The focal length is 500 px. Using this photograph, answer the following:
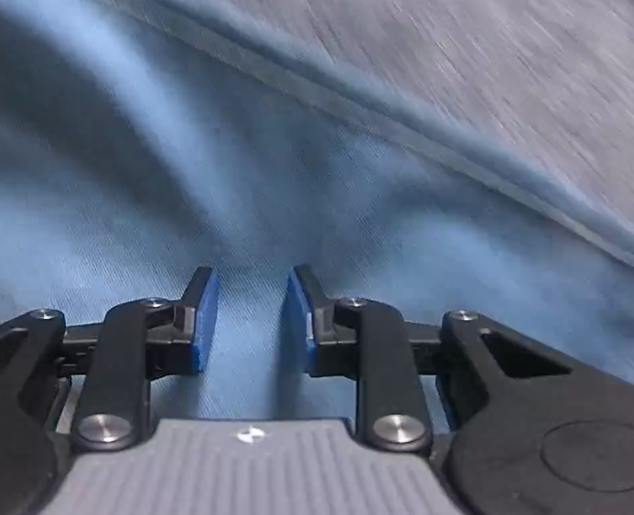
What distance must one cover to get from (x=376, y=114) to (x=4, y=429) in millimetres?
142

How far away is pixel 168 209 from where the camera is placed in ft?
0.498

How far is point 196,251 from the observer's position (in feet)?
0.496

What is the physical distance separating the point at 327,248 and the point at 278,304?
2.3 centimetres

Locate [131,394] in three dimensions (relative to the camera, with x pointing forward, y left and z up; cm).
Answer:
(6.9, 2.7, -2.1)

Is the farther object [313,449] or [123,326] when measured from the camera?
[123,326]

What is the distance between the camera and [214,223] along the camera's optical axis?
152 millimetres

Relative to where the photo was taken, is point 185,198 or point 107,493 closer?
point 107,493

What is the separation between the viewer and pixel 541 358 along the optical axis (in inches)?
3.32

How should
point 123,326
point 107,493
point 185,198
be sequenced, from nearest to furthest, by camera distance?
point 107,493, point 123,326, point 185,198

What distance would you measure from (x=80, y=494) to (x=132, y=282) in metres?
0.105

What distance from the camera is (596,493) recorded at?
0.050m

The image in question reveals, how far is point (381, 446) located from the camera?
6.3 cm

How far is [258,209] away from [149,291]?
0.043m

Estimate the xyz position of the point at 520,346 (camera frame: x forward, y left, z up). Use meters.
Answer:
(0.090, -0.040, -0.018)

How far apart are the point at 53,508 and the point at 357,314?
2.82 inches

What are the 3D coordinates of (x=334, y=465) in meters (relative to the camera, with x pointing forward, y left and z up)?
(0.059, -0.003, -0.026)

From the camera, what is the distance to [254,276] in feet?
0.495

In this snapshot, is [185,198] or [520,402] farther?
[185,198]

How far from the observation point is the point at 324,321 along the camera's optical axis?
10.7 cm

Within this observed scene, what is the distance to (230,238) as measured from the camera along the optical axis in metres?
0.152

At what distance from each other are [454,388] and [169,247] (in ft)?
0.325

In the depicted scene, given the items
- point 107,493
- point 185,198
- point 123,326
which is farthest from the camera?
point 185,198
